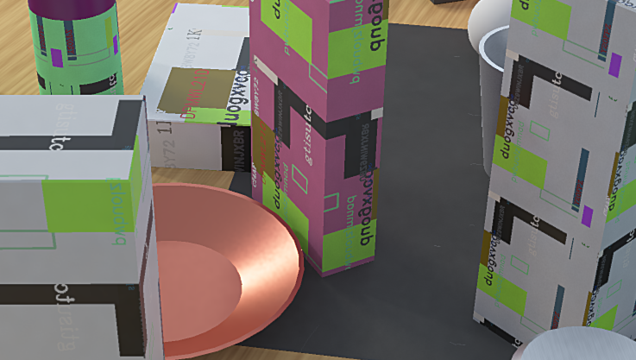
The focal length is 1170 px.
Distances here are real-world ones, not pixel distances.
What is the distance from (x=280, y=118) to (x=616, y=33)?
234 mm

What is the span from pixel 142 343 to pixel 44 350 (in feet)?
0.139

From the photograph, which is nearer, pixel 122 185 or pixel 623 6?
pixel 122 185

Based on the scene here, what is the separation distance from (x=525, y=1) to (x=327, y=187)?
17.0cm

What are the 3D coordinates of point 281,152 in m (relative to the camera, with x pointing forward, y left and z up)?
(0.709, 0.022, 0.017)

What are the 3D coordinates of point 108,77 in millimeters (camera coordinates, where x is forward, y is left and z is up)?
(822, 148, 72)

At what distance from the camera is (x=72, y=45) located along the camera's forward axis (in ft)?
2.609

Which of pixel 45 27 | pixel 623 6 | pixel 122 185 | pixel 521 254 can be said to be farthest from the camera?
pixel 45 27

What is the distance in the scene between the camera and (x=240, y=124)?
0.777 m

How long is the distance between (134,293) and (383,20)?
22.6cm

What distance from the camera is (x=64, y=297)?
1.579ft

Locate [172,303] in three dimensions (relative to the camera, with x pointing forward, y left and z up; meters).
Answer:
(0.677, 0.085, -0.072)

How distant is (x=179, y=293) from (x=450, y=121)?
0.897 feet

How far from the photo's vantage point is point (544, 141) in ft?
1.908

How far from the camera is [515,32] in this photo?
0.569 m

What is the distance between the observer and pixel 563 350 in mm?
476

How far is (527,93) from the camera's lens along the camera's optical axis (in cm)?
57.8

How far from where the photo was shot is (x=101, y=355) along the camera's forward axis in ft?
1.640

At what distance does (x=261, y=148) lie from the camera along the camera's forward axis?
2.417ft

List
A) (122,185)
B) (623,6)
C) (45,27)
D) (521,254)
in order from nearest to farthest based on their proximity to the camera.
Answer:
(122,185) → (623,6) → (521,254) → (45,27)

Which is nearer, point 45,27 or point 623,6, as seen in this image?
point 623,6

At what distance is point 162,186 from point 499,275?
22.7 centimetres
